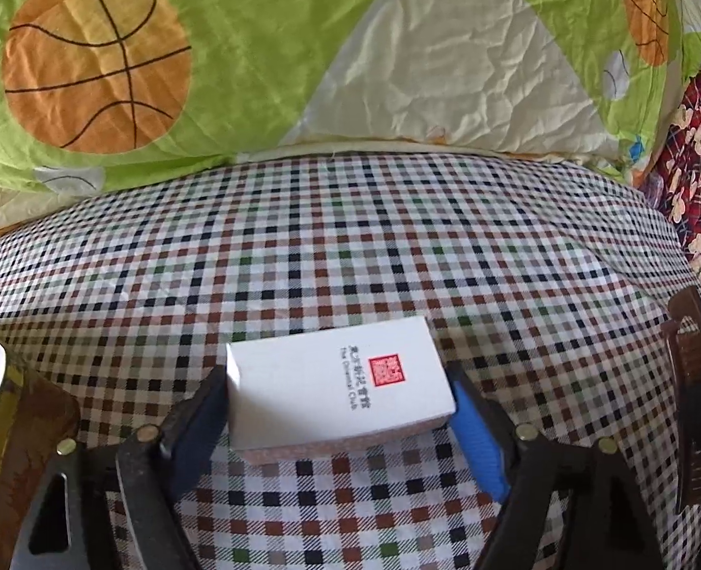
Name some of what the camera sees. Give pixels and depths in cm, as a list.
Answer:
- checkered sheet [346,245]: 17.8 cm
- white box [336,388]: 9.9 cm

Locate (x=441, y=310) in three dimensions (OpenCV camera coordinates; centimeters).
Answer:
(4.6, 1.3, 15.3)

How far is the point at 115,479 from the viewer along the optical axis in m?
0.06

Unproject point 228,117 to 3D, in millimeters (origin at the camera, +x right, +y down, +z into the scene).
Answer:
(-82, -115, 179)

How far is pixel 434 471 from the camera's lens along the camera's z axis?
0.10 metres

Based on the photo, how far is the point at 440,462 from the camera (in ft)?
0.34

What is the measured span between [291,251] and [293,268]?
13mm

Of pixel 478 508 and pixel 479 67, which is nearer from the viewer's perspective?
pixel 478 508

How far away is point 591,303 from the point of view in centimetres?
16.1

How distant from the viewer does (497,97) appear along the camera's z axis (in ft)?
0.68

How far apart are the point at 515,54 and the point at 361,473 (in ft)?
0.98

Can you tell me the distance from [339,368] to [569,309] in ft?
0.49

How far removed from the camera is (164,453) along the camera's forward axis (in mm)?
62

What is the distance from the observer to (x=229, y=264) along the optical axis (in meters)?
0.17

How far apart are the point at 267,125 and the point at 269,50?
5.7 centimetres

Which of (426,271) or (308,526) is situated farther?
(426,271)

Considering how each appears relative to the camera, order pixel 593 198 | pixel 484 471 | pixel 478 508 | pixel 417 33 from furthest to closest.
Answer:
pixel 593 198 → pixel 417 33 → pixel 478 508 → pixel 484 471

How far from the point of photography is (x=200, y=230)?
7.18 inches
